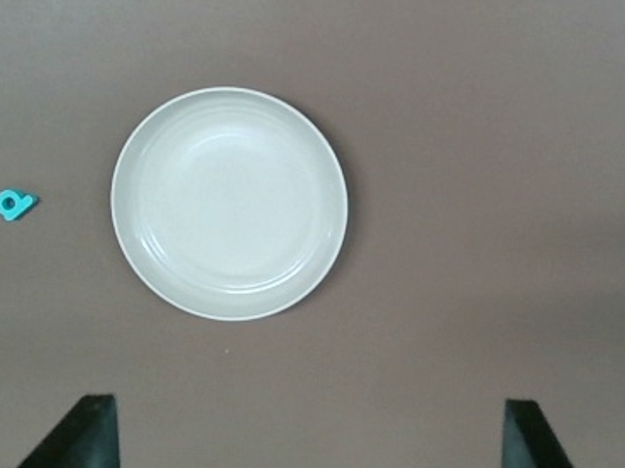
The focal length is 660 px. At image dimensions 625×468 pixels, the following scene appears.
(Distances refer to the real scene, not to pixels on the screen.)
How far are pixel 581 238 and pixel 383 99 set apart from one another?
0.689ft

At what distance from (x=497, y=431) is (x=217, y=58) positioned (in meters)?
0.41

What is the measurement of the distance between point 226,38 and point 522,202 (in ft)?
0.94

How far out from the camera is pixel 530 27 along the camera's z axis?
518 millimetres

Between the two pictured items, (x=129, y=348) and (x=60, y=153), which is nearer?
(x=60, y=153)

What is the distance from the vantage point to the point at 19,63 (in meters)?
0.56

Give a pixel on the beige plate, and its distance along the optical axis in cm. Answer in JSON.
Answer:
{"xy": [227, 204], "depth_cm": 57.3}

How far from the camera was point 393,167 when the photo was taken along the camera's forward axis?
556 millimetres

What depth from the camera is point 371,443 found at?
2.028ft

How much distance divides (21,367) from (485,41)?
50.7 cm

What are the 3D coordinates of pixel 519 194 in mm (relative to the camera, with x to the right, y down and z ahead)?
(178, -34, 552)

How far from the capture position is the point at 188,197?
57.4 centimetres

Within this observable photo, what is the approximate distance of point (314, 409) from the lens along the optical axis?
2.019 ft

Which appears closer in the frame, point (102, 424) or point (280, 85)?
point (102, 424)

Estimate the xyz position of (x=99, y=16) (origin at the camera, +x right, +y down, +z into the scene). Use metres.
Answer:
(-0.179, -0.183, 0.548)

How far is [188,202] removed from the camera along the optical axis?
0.57 meters

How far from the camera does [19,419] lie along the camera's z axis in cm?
64.4
